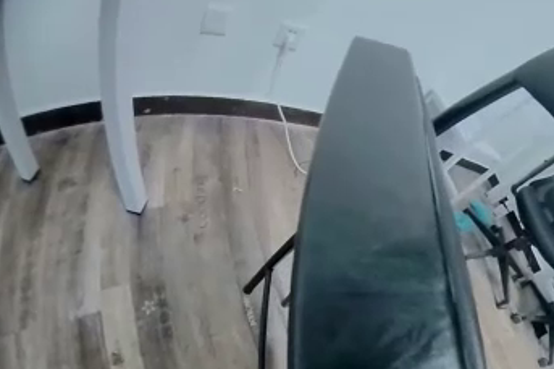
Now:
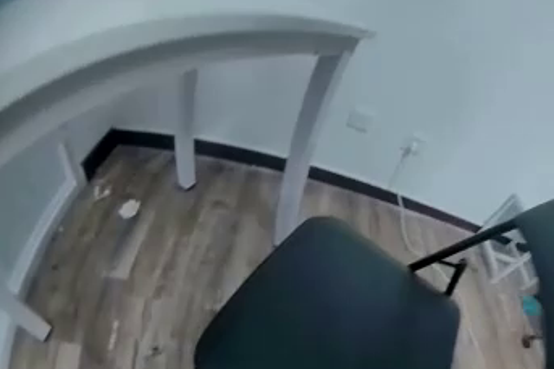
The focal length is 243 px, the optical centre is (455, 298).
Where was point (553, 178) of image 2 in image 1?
[478, 70]
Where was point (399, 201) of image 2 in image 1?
[281, 114]
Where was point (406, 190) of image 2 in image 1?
[287, 98]
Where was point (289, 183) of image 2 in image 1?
[113, 127]
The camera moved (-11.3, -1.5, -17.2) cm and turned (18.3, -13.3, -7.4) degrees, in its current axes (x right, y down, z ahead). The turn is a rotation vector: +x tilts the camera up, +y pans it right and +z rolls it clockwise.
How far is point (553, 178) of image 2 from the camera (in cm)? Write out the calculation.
Same point in image 1: (478, 70)
Lens distortion: too large to triangulate
Estimated depth ≈ 139.8 cm
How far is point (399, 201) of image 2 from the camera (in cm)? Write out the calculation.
Same point in image 1: (281, 114)
Lens distortion: too large to triangulate
Estimated depth ≈ 127.9 cm
